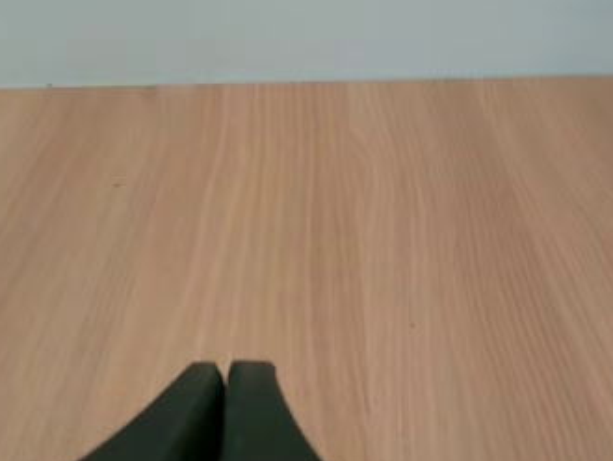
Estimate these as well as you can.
Where along the depth axis is the surface at (12, 147), counting from the camera? Estimated at 427 mm.
What's the distance from my viewpoint to the surface at (391, 99)? 460 mm or so.
Can you tell how far the surface at (97, 428) is from the camera? The camera is 266 mm from the surface at (97, 428).
please estimate depth for the surface at (62, 222) It's roughly 366 mm from the lens.
Tell which is farther away: the surface at (433, 370) or the surface at (153, 134). The surface at (153, 134) sits farther back.
Please determine how far apart the surface at (153, 134) and the surface at (97, 428) are. ~212 mm
please estimate depth for the surface at (472, 263) That's 332 mm.
Estimate, in the real 3D scene, the distance from the surface at (433, 370) to the surface at (62, 222). Best guess: 201 mm.
